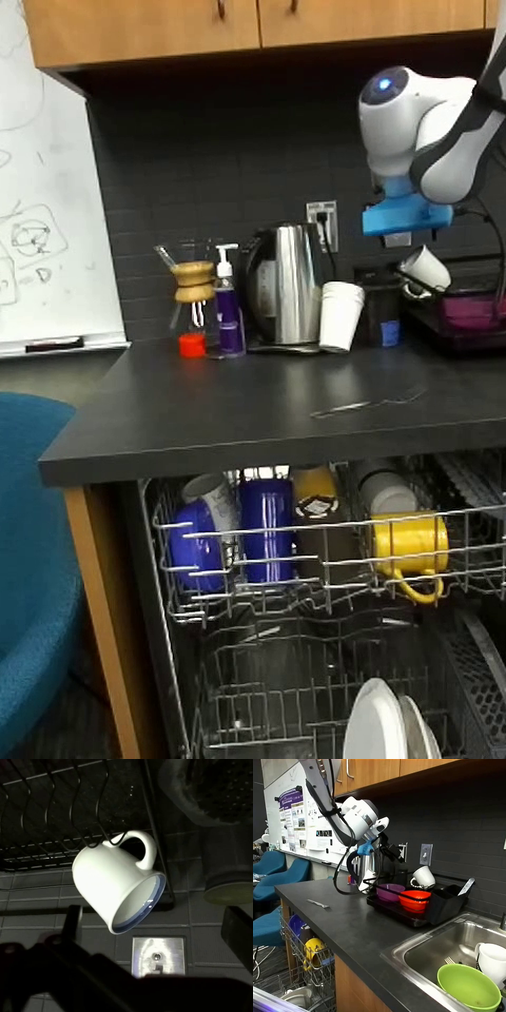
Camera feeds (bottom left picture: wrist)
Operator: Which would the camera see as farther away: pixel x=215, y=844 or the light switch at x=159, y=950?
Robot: light switch at x=159, y=950
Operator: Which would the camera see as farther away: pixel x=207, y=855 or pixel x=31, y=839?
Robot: pixel x=31, y=839
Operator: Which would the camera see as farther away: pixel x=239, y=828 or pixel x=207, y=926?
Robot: pixel x=207, y=926
